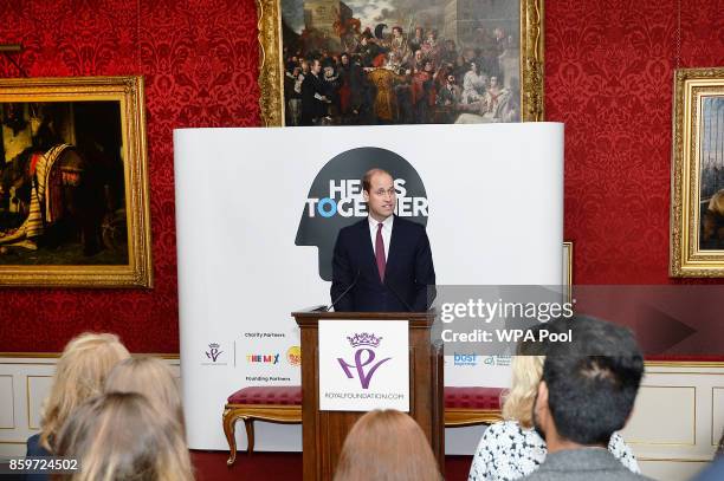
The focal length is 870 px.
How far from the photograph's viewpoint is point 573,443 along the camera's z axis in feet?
6.74

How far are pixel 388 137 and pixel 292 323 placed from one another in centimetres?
150

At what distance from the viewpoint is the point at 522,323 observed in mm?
4855

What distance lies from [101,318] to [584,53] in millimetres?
4687

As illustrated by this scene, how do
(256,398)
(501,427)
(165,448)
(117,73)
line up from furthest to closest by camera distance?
1. (117,73)
2. (256,398)
3. (501,427)
4. (165,448)

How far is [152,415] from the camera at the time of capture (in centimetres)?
236

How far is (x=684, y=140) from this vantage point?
22.2 ft

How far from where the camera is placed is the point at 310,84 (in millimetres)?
7137

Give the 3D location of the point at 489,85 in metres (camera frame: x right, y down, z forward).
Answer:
(1.01, -1.23, 6.91)

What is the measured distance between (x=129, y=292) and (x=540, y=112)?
3.81m

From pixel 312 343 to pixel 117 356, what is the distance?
1271 millimetres

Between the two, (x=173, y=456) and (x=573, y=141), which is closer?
(x=173, y=456)

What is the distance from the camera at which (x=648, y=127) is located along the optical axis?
686 cm

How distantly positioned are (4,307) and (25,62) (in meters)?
2.20

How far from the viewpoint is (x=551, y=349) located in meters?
2.20

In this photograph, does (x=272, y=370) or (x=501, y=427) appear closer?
(x=501, y=427)

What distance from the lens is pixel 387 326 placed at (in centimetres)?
437

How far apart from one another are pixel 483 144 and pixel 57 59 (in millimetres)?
3898

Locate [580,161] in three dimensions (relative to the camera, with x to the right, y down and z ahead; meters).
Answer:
(1.75, -0.64, 6.95)

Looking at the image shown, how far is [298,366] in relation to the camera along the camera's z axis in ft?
20.9

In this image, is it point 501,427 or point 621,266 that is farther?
point 621,266

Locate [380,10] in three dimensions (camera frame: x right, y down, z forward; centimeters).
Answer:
(15, -186, 699)

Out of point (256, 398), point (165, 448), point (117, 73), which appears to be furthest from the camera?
point (117, 73)
